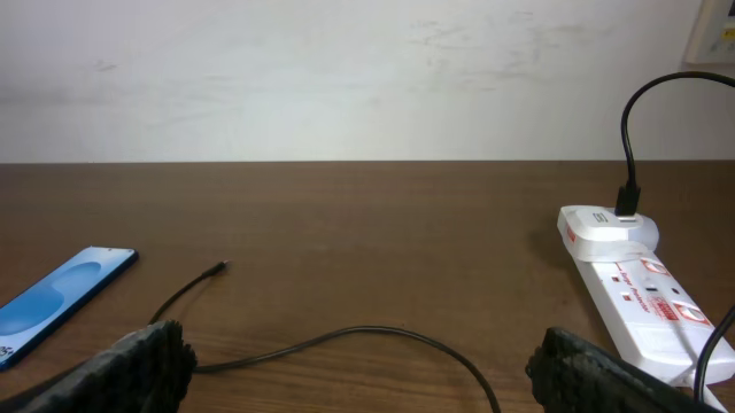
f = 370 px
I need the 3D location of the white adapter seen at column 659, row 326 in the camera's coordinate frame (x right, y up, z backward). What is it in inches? (8.5, -3.5, -10.6)
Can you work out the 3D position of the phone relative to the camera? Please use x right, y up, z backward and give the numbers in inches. (-12.3, -3.9, -14.2)
